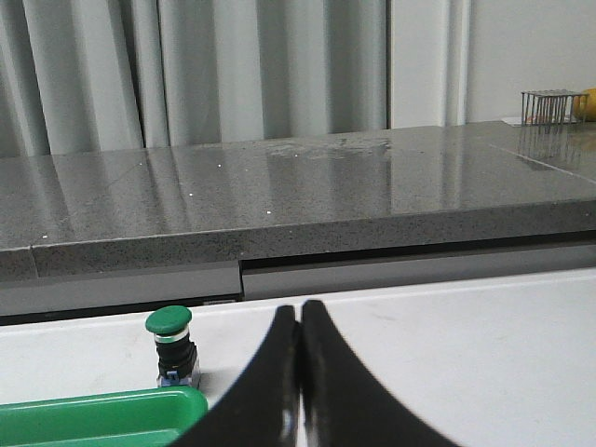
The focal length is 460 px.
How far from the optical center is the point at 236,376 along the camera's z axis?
0.433 m

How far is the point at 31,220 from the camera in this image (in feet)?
2.011

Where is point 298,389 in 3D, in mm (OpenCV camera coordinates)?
(1, 31, 82)

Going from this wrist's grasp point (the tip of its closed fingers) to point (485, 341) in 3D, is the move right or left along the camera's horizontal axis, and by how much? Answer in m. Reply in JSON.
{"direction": "right", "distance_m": 0.188}

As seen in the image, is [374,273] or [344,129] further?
[344,129]

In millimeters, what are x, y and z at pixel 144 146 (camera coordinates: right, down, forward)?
(-370, -163, 1133)

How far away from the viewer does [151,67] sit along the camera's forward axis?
105.7 centimetres

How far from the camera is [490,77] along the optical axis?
1130mm

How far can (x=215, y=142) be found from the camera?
1.164m

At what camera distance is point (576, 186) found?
598 millimetres

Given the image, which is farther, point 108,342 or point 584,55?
point 584,55

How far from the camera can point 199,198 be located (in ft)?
2.178

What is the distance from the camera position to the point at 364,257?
57.2 cm

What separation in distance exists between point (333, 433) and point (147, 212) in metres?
0.583

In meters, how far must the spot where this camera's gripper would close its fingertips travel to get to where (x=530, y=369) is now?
0.385

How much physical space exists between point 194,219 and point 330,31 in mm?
705

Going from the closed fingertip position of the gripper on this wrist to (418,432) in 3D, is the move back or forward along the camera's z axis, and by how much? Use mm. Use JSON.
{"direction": "back", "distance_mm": 54}

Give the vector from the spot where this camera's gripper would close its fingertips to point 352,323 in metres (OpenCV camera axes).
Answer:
(0.060, 0.090, 0.387)

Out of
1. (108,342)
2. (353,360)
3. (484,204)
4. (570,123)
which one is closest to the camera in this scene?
(353,360)

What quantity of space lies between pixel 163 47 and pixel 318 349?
1.083 metres

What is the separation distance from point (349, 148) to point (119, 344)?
0.612 metres

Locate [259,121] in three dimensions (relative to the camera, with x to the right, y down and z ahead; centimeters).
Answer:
(-8.8, -22.4, 112.6)

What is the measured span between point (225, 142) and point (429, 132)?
50.3 centimetres

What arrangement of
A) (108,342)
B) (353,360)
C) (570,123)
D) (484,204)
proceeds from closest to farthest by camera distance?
(353,360), (108,342), (484,204), (570,123)

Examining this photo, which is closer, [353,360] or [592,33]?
[353,360]

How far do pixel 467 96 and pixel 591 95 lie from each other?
10.19 inches

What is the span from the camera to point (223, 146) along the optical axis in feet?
3.549
